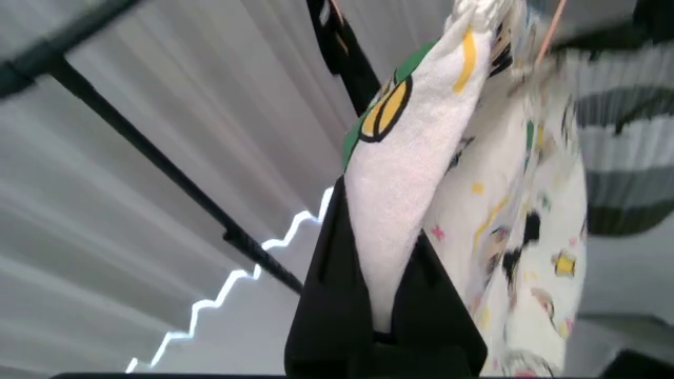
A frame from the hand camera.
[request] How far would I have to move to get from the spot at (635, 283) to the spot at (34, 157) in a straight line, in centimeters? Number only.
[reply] 170.7
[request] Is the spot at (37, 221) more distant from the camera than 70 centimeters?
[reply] Yep
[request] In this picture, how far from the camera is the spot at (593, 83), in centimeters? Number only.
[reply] 97.5
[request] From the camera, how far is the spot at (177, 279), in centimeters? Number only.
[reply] 140.9
